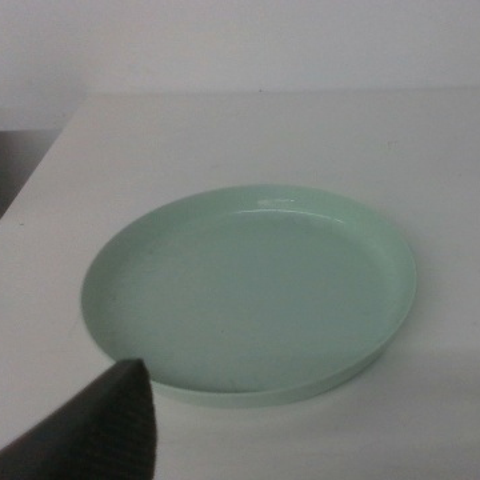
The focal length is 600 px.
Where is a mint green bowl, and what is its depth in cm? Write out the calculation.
Position in the image: (250, 287)
Edges: (82, 296), (412, 296)
Size in pixels = 412 - 82 = 330 px
Physical size: about 17.5 cm
Depth = focal length * physical size / size in pixels = 600 * 17.5 / 330 = 31.8 cm
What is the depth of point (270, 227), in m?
0.398
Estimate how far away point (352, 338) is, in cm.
30.9
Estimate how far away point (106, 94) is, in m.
0.595
